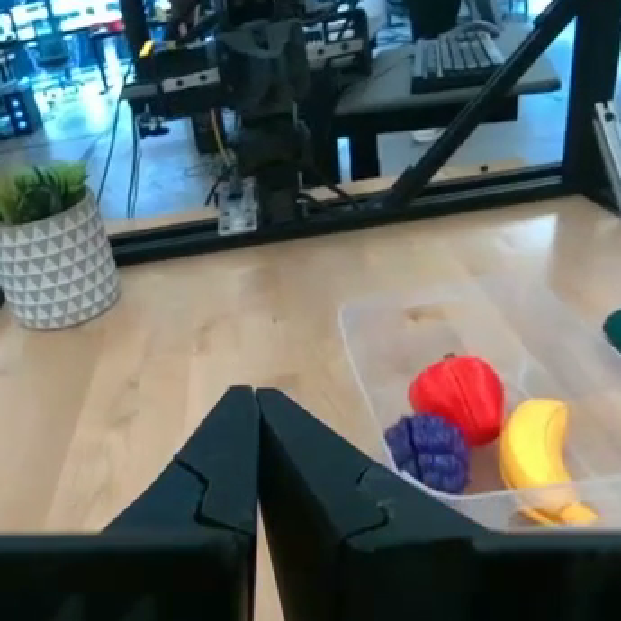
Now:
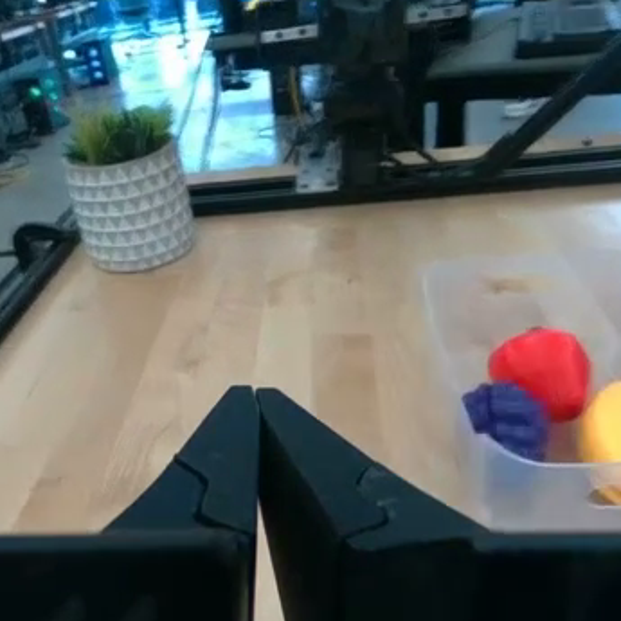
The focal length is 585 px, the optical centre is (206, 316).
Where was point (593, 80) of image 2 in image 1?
[481, 111]
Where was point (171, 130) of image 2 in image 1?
[89, 183]
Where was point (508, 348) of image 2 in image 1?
[425, 378]
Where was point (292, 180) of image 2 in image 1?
[214, 223]
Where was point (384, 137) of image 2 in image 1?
[299, 174]
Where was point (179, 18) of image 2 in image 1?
[99, 66]
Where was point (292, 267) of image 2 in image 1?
[218, 311]
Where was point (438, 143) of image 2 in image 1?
[353, 175]
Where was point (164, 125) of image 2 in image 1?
[80, 179]
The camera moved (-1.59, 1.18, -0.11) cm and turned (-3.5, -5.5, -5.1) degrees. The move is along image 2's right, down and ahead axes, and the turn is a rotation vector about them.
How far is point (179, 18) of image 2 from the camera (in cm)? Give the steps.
Match in image 1: (99, 66)
Lens distortion: small
With the camera's turn undone = (99, 66) rotated by (3.5, 5.5, 5.1) degrees = (178, 19)
Shift in x = 178 - 179 = -1 px, too small to triangulate
Depth ≈ 490.1 cm
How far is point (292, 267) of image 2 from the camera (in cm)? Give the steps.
Match in image 1: (218, 311)
Lens distortion: small
With the camera's turn undone = (218, 311) rotated by (3.5, 5.5, 5.1) degrees = (277, 279)
Shift in x = 277 - 292 = -15 px
Pixels from centre = 277 - 206 = 71 px
Depth = (focal length · move right - pixels from centre · move ahead) / shift = (585 · (-1.59) - 71 · (-0.11)) / (-15) = (-930.15 - (-7.81)) / (-15) = -922.34 / (-15) = 61.5 cm
